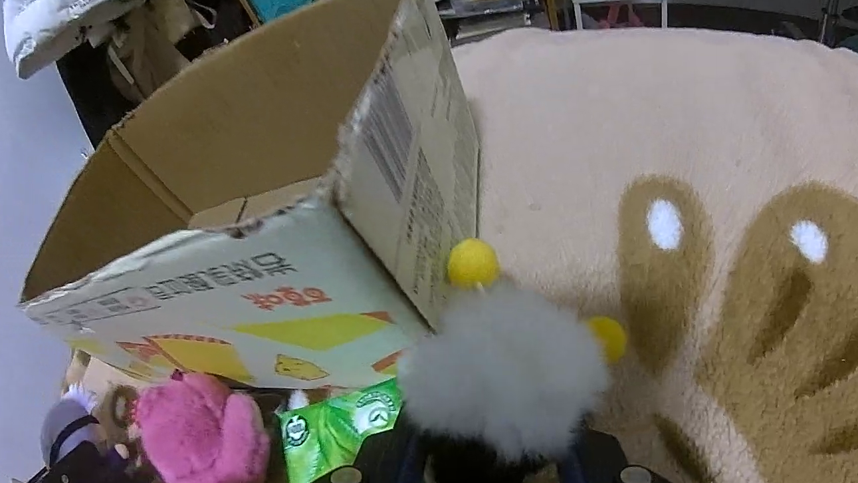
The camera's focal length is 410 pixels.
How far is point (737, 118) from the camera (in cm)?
19.9
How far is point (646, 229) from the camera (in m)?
0.18
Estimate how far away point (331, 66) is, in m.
0.17
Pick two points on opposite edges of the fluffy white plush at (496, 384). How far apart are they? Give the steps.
Actual size ≈ 4.9 cm
Opposite edges: (425, 441), (580, 320)
Apparent size = sqrt((580 - 425)^2 + (441 - 320)^2) = 197 px
